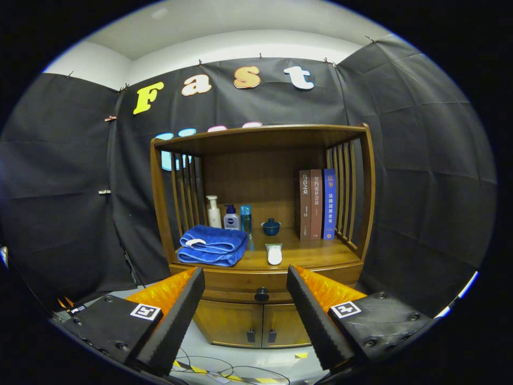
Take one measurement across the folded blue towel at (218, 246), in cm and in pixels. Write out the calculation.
Physical size ≈ 19.9 cm
Opposite edges: (179, 242), (246, 249)
Size in pixels = √((246 - 179)² + (249 - 242)²) = 67 px
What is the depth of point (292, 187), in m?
0.71
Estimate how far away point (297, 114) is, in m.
0.98
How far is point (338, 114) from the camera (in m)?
0.95
